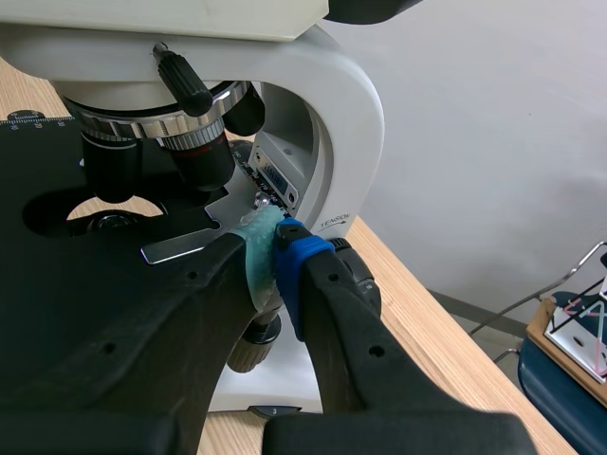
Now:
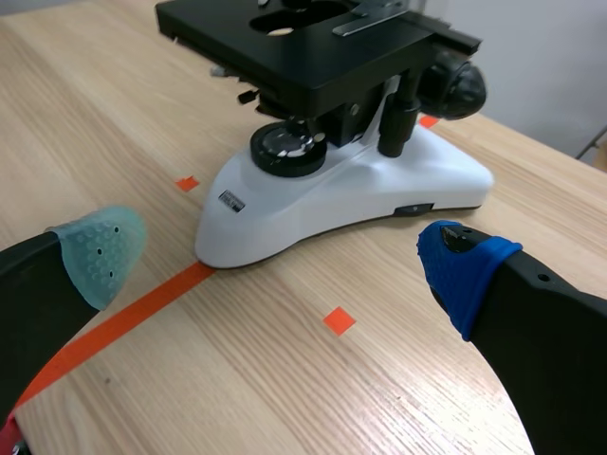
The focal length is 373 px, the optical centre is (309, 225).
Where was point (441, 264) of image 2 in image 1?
on the gripper
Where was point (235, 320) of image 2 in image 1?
out of view
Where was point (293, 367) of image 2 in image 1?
out of view
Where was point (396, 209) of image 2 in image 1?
[251, 406]
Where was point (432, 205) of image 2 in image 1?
[298, 408]
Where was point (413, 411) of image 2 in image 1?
out of view
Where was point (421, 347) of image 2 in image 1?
out of view
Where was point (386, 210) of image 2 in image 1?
[239, 406]
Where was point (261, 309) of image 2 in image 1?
out of view
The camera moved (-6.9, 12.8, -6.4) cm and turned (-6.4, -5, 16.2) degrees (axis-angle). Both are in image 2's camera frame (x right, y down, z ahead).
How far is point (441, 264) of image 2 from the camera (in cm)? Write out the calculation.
Match in image 1: it moves with the camera, so can't triangulate
Depth ≈ 10.7 cm
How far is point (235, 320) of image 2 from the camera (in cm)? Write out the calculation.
Match in image 1: out of view, so can't triangulate
Depth ≈ 29.6 cm
